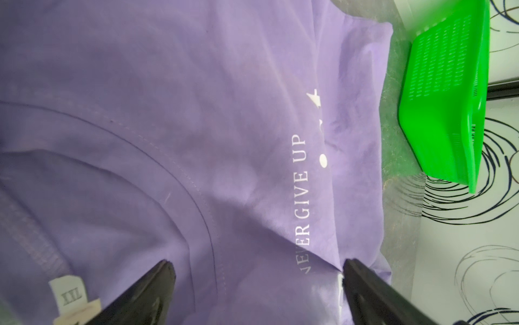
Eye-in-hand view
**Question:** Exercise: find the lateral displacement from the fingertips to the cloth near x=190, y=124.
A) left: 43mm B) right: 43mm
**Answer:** A) left: 43mm

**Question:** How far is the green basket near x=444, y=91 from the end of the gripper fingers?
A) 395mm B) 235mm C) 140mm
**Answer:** A) 395mm

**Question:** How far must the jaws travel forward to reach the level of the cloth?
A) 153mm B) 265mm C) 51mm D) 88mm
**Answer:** C) 51mm

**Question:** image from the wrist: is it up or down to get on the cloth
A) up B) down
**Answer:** A) up

